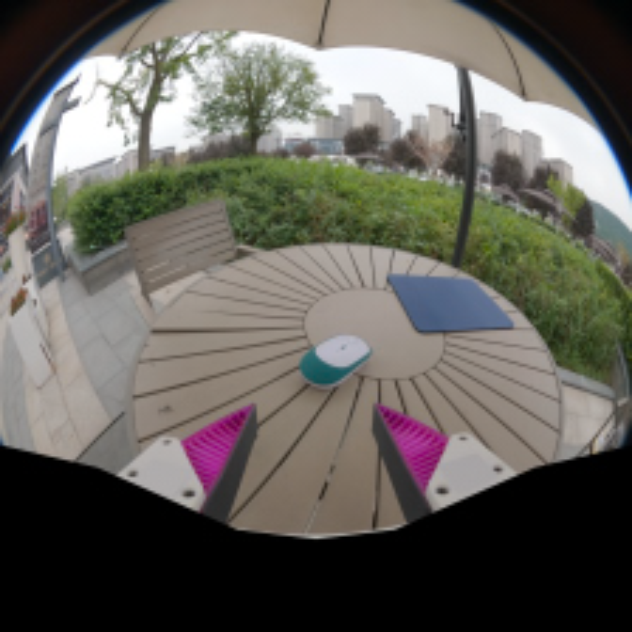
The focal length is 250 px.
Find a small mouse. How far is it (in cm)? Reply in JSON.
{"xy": [337, 359], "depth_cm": 29.4}
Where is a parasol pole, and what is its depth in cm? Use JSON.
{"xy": [469, 148], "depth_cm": 63.2}
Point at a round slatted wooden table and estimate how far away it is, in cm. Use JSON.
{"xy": [227, 354], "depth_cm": 33.0}
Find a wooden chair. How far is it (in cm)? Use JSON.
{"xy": [187, 246], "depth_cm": 88.5}
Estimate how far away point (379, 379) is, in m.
0.302
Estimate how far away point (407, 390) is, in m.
0.284
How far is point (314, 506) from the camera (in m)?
0.170
